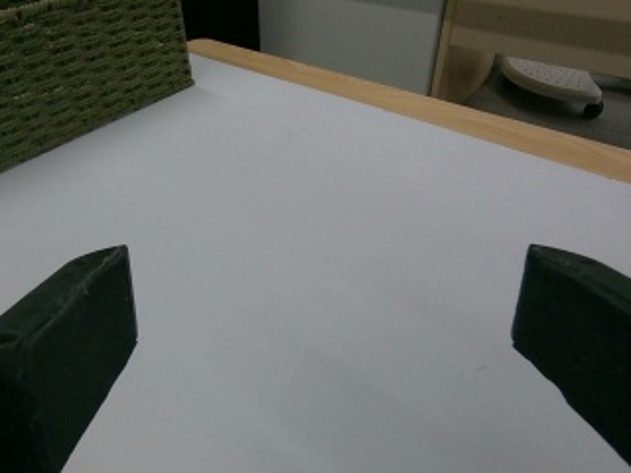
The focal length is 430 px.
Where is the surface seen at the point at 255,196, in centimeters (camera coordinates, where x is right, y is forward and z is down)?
(-4.8, 33.7, -3.2)

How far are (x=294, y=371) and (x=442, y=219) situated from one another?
15.8cm

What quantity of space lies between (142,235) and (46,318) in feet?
0.837

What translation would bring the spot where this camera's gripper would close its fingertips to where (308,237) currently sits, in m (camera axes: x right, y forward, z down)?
(-0.006, 0.189, -0.006)

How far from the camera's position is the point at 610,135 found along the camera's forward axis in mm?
1575

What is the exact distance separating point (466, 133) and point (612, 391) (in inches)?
15.78

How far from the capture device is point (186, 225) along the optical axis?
31.0 cm

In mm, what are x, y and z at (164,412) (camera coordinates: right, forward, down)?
(-75, 207, 88)

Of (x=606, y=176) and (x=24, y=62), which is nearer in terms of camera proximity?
(x=24, y=62)

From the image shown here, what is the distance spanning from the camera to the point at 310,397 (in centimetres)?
21.5

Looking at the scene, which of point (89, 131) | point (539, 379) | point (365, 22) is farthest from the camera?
point (365, 22)

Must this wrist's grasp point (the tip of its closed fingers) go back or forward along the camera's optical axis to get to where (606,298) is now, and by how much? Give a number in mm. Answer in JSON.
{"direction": "back", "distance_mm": 35}

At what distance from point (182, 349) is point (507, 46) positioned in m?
1.401

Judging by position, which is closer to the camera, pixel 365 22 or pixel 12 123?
pixel 12 123

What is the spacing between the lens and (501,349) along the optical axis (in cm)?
23.5

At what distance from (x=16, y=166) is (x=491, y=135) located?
1.494 feet

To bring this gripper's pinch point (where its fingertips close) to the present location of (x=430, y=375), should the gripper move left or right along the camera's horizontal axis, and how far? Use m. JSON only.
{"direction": "right", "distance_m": 0.058}

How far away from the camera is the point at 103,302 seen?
7.8 centimetres

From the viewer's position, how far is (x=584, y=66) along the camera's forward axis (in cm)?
122.5

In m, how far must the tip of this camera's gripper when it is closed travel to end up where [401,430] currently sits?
0.129

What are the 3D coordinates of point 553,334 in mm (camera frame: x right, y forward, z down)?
(48, 90, 20)

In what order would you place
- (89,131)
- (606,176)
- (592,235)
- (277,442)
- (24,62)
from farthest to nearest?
(89,131), (606,176), (24,62), (592,235), (277,442)

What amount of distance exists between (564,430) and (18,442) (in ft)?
0.728

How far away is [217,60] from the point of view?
58.0 cm

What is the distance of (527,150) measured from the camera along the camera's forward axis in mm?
418

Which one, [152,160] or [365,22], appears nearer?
[152,160]

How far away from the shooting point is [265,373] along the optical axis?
22.4 centimetres
